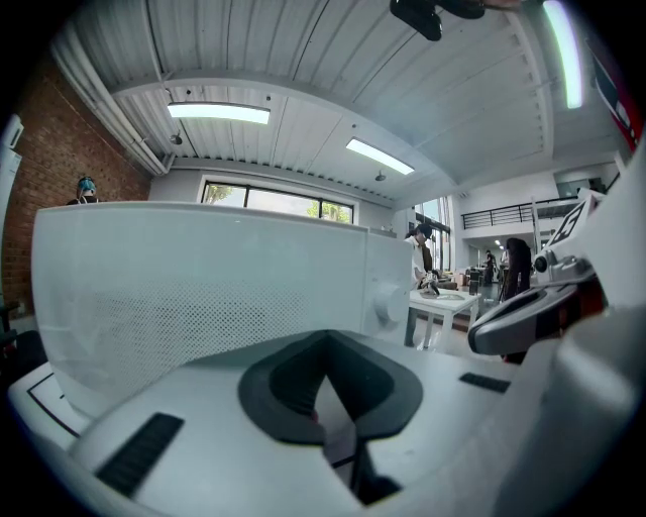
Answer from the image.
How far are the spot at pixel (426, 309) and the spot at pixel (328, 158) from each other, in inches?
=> I'd say 106.4 in.
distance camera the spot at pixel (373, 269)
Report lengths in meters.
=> The depth is 0.147 m.
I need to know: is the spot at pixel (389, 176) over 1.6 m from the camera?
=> Yes
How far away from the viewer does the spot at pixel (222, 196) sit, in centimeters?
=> Maybe 261.6 cm.
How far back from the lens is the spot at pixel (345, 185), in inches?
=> Roughly 133.1 in.
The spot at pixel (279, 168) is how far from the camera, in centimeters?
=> The spot at pixel (279, 168) sits about 272.9 cm away.
